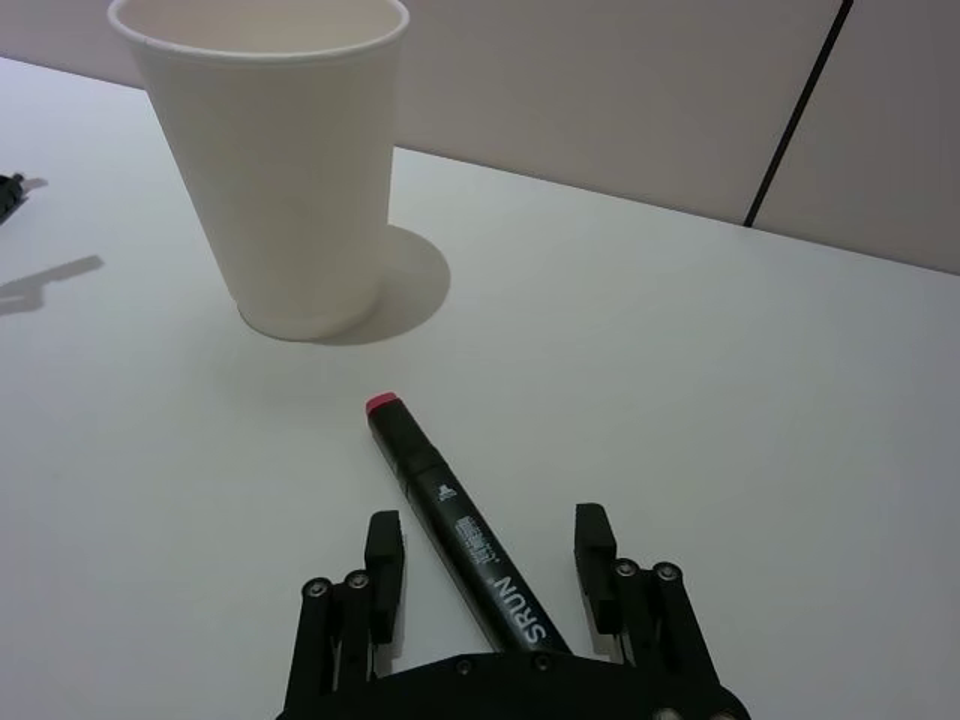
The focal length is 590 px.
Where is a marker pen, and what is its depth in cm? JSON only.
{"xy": [515, 621], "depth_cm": 16.3}
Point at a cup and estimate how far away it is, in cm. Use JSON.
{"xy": [272, 93], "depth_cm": 17.7}
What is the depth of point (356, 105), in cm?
19.6
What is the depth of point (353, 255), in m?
0.24
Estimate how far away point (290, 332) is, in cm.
25.5
